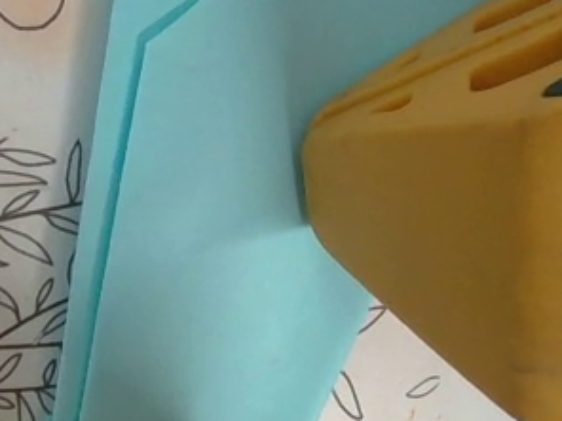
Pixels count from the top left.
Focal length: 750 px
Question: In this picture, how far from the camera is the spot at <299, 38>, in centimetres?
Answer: Close to 9.4 cm.

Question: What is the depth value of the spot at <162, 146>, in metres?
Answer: The spot at <162, 146> sits about 0.084 m away.

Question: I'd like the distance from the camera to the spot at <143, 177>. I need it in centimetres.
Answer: The camera is 8.3 cm from the spot at <143, 177>.

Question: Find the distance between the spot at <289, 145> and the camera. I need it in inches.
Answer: 3.7 in or so.

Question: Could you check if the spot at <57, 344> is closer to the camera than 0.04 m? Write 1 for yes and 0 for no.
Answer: 0

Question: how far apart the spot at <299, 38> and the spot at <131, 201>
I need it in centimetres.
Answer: The distance is about 3.0 cm.

